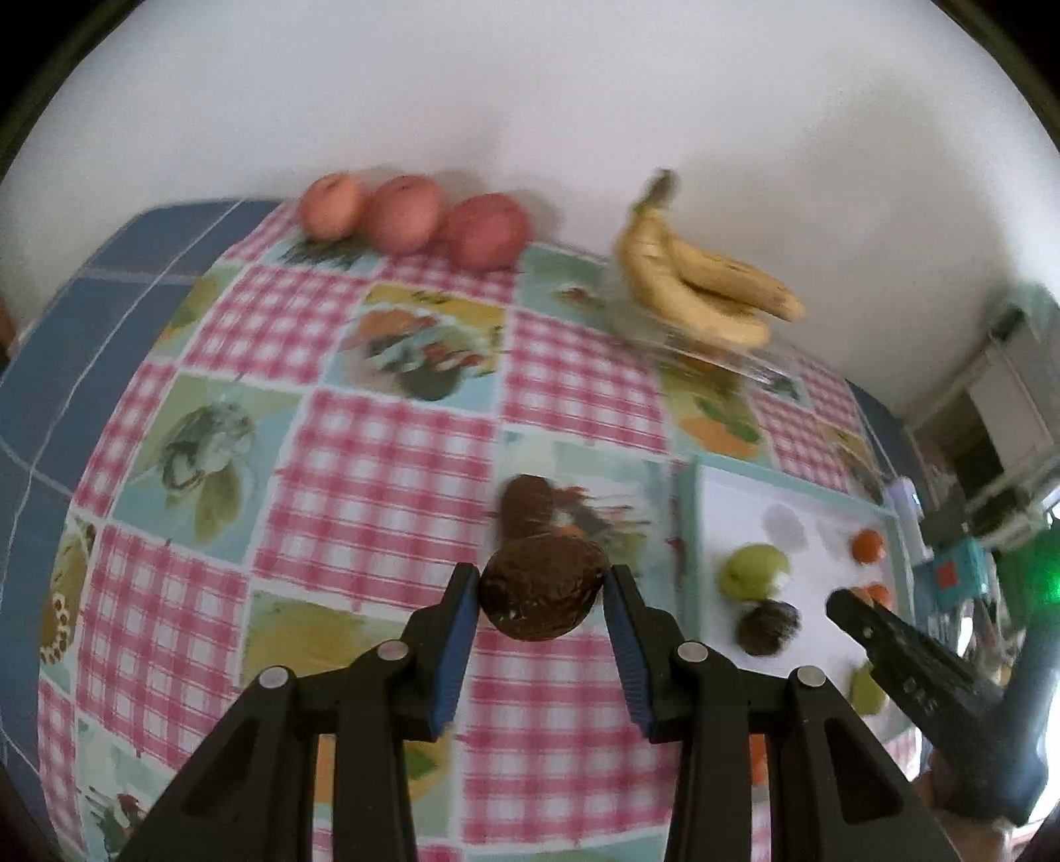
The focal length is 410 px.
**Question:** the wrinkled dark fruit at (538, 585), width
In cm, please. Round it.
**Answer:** 3 cm.

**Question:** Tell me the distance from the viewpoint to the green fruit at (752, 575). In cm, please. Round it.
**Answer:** 21 cm.

